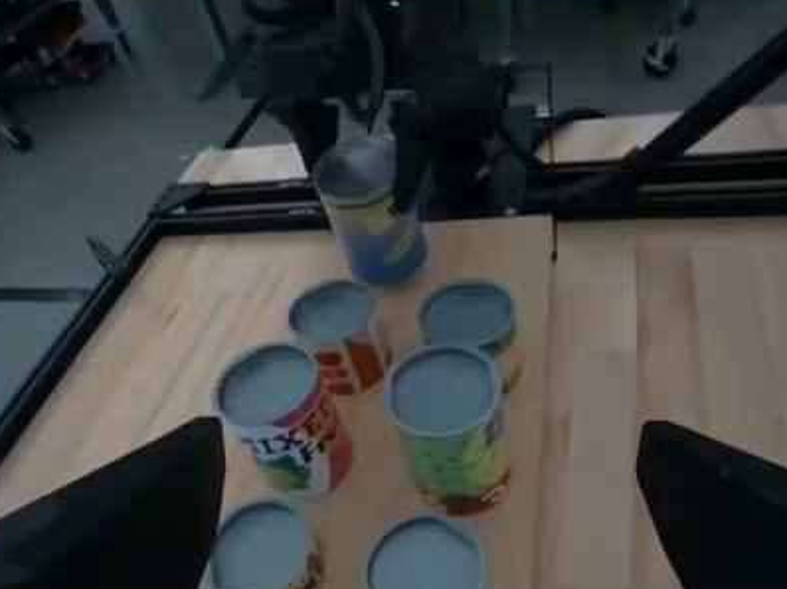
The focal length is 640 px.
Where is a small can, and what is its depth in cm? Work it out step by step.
Pixel: (333, 319)
Endpoints: (315, 287), (375, 382)
Span in the image = √((375 - 315)² + (382 - 287)²) = 112 px
Physical span ≈ 8.2 cm
Distance = focal length × physical span / span in the image = 640 × 8.2 / 112 = 46.9 cm
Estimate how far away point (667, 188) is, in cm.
60.6
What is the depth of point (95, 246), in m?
0.748
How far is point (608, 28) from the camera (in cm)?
283.3
